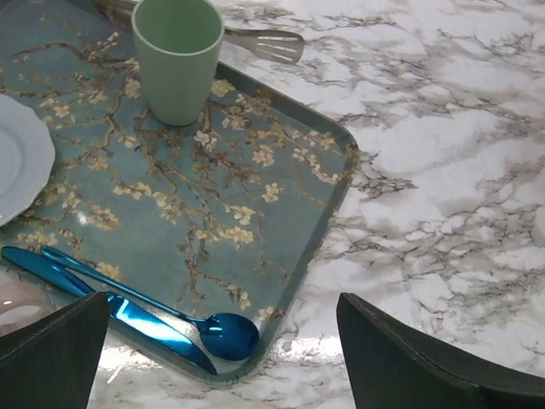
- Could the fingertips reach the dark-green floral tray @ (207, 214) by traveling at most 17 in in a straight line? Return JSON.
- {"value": true}
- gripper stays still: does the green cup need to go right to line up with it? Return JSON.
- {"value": true}
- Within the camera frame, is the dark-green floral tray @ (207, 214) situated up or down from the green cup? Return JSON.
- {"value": "down"}
